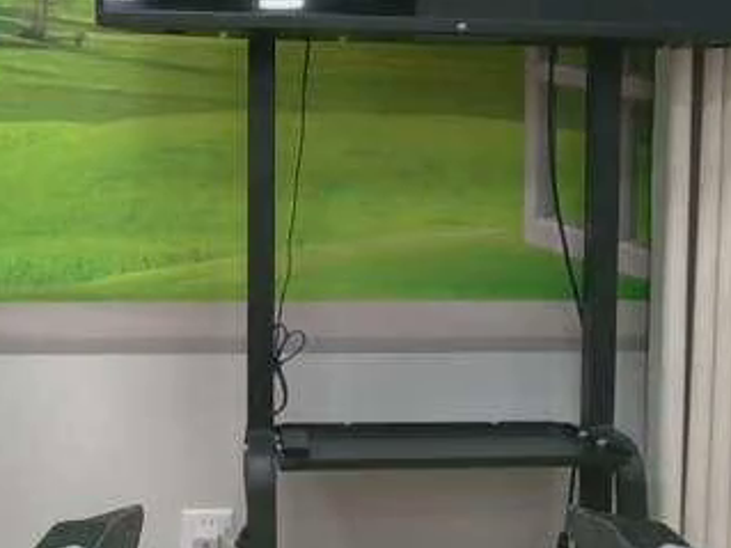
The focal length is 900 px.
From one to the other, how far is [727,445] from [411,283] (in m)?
0.54

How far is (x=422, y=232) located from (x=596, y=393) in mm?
369

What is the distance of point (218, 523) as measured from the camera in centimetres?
143.5

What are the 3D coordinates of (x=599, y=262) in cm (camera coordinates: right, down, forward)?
(35.0, -1.5, 137.8)

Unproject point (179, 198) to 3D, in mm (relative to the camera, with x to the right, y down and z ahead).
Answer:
(-297, -119, 1425)

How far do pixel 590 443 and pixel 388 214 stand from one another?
0.47 metres

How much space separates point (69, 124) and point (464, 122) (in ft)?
2.06

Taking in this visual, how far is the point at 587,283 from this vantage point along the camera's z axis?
1391 millimetres

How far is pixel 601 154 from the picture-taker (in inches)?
54.02

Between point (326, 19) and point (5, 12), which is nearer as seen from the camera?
point (326, 19)

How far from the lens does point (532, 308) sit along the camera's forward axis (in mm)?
1486

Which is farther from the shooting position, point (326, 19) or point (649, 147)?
point (649, 147)

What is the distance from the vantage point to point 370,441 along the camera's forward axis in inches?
50.06

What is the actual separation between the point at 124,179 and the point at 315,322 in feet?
1.24

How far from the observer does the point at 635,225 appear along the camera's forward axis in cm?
149.7

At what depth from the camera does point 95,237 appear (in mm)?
1414

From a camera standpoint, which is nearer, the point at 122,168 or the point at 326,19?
the point at 326,19

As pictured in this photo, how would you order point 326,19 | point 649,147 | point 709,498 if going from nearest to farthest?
1. point 326,19
2. point 709,498
3. point 649,147

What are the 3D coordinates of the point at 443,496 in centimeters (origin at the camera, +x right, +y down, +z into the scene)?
(12.8, 37.0, 148.1)

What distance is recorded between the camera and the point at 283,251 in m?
1.44

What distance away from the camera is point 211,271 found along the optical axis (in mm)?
1434

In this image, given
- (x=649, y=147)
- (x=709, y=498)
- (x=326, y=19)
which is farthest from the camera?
(x=649, y=147)

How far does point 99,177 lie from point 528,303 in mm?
719
